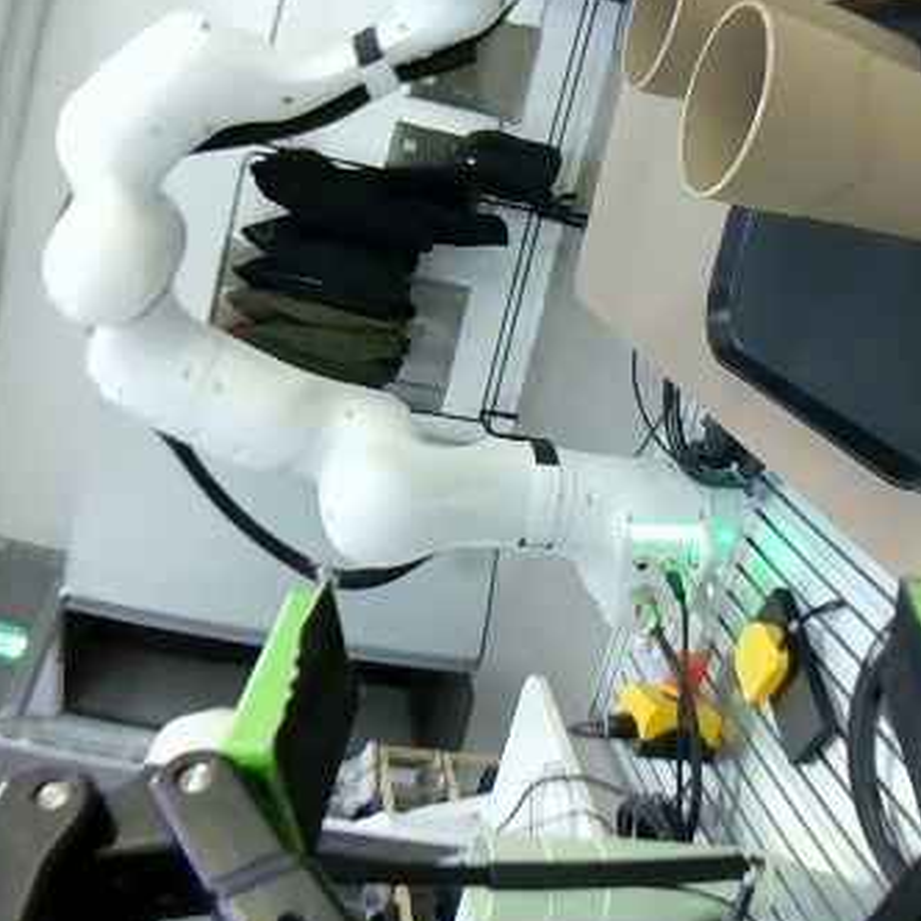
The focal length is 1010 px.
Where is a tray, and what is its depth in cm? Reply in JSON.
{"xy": [880, 337], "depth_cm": 55.1}
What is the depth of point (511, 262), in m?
4.34
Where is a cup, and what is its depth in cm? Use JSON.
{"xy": [814, 126], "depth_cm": 38.3}
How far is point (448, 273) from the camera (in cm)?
430.7
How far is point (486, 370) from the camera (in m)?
4.42
